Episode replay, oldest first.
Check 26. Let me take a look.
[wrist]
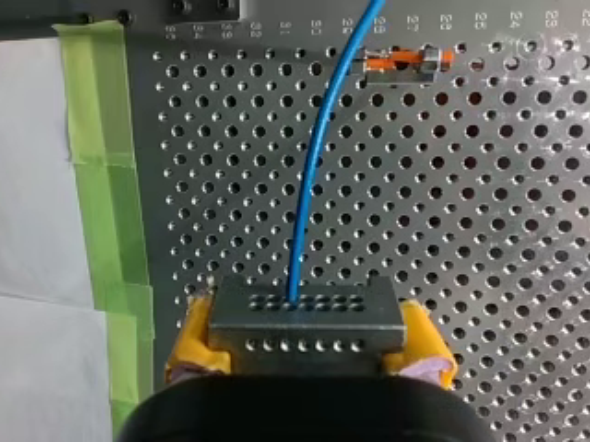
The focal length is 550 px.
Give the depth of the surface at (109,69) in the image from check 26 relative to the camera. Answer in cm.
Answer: roughly 39.5 centimetres
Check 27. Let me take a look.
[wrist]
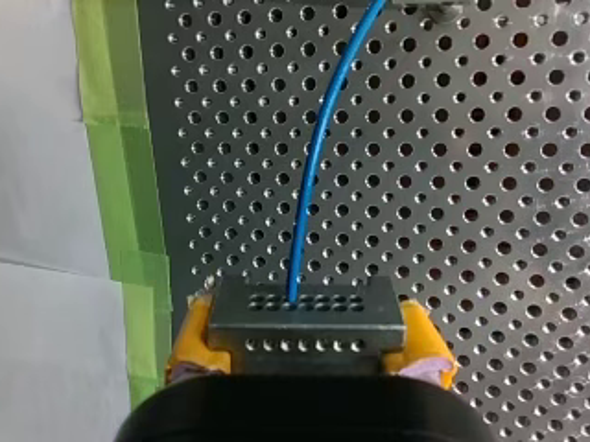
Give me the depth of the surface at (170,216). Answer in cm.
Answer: roughly 40.1 centimetres
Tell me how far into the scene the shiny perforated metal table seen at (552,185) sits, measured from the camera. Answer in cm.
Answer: roughly 32.5 centimetres
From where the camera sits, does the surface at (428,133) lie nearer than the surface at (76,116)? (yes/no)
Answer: yes
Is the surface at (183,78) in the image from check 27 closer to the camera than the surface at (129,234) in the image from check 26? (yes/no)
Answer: yes
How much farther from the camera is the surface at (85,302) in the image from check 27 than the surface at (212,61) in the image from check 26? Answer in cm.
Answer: 7.0 centimetres
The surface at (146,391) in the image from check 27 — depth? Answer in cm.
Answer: roughly 45.3 centimetres
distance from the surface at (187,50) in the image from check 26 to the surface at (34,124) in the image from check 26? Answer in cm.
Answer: roughly 13.6 centimetres
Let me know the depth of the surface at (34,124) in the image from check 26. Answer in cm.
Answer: roughly 42.0 centimetres
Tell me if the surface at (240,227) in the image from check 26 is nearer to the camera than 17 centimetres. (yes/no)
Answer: no
